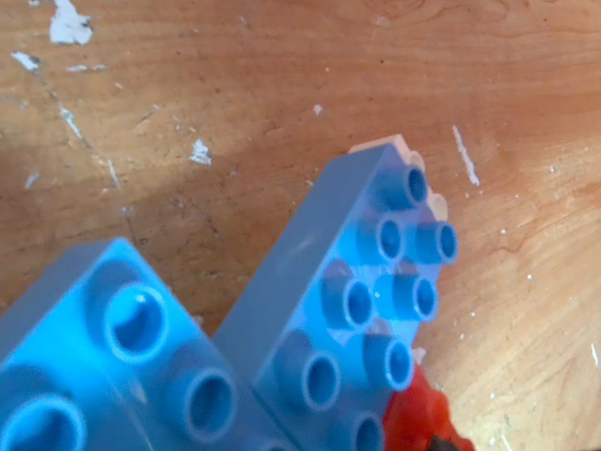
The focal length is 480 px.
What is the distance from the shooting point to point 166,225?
114 millimetres

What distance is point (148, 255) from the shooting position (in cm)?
10.9

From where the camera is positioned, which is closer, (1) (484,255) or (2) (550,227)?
(1) (484,255)

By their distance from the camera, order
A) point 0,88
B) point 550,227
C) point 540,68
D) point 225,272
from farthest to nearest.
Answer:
point 540,68
point 550,227
point 225,272
point 0,88

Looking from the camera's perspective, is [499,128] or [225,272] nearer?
[225,272]

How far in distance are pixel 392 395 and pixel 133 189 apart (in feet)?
0.23

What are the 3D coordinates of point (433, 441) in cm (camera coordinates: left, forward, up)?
(-2.3, 9.4, -3.7)

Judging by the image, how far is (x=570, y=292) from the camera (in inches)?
10.68

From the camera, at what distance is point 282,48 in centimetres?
15.0

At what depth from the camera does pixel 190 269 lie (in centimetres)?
11.7

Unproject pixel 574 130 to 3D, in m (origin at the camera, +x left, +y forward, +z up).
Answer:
(-0.160, 0.311, 0.054)

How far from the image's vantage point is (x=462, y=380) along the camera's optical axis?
0.19 meters

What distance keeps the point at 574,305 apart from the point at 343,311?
0.22 metres

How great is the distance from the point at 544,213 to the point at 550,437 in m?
0.10

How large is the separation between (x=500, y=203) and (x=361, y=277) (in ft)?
0.52

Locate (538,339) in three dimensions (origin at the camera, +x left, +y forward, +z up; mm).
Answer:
(-106, 239, -48)

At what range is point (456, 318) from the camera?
0.640 ft

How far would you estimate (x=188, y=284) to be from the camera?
0.380ft

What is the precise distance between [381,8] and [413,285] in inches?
4.98

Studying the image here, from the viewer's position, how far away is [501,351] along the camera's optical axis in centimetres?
21.5

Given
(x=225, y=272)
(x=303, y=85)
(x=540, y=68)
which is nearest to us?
(x=225, y=272)

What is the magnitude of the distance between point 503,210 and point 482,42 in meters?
0.08

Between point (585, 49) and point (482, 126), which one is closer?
point (482, 126)
